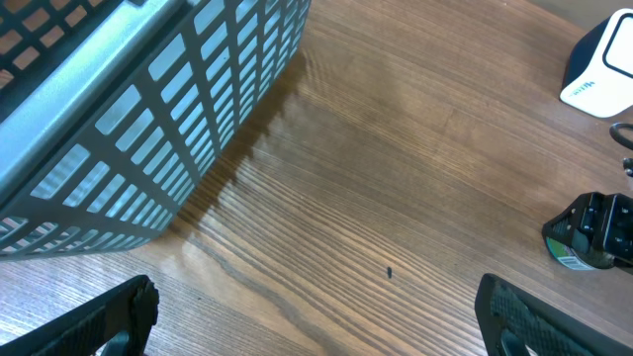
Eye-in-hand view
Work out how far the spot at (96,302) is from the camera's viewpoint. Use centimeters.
7.5 cm.

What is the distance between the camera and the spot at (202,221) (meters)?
0.369 m.

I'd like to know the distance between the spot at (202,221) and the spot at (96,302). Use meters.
0.305 m.

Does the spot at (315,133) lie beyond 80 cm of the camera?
Nope.

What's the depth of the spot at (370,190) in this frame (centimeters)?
40.8 cm.

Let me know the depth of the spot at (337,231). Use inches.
15.2 in.

